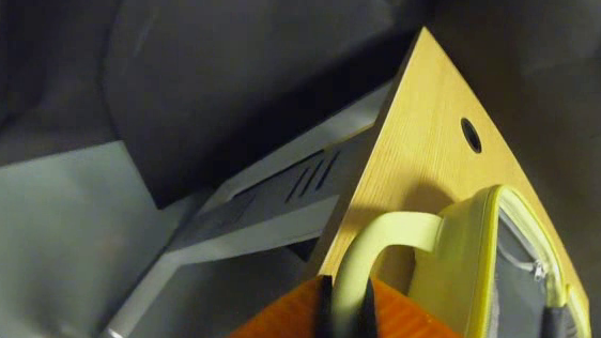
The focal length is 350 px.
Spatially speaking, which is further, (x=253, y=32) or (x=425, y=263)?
(x=253, y=32)

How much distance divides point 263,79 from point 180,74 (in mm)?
158

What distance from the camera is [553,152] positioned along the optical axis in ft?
1.730

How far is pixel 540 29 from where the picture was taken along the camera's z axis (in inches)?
14.72

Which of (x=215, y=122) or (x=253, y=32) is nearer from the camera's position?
(x=253, y=32)

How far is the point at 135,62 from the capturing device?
545mm

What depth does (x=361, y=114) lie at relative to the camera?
627 mm

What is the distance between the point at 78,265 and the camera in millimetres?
704

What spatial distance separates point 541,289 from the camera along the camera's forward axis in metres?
0.290

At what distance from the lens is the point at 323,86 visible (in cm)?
64.9

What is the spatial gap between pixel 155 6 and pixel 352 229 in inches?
18.97

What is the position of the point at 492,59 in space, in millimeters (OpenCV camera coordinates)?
(313, -203, 471)

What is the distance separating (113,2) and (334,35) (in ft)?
1.243

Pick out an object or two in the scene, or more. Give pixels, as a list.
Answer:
- pale floor (17, 231)

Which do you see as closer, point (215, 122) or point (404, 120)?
point (404, 120)

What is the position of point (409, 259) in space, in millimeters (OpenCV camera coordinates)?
(70, 70, 213)

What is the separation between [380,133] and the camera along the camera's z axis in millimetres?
282

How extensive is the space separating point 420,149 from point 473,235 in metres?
0.161
